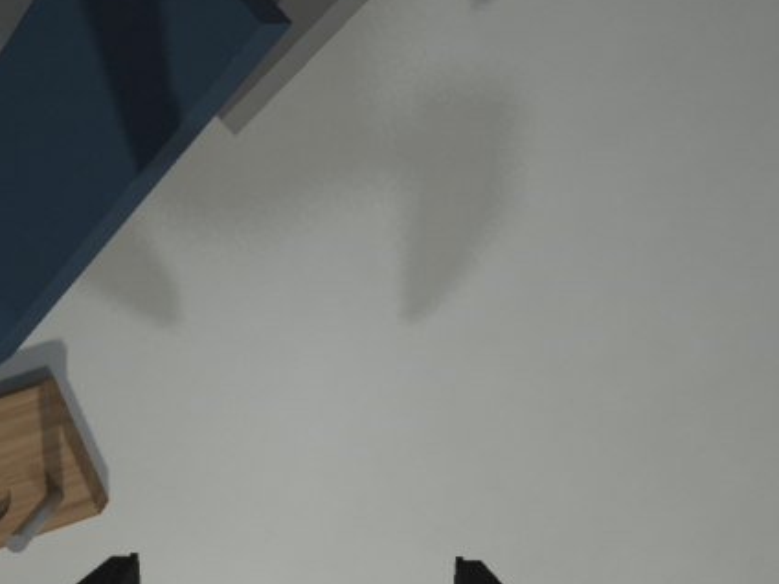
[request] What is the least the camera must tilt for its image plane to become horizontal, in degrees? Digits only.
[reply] 11
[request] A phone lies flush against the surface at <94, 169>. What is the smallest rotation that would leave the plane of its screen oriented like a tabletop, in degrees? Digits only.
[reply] 21
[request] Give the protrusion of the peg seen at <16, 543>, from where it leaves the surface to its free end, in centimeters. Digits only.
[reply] 3.6
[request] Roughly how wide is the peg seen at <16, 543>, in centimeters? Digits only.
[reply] 0.6
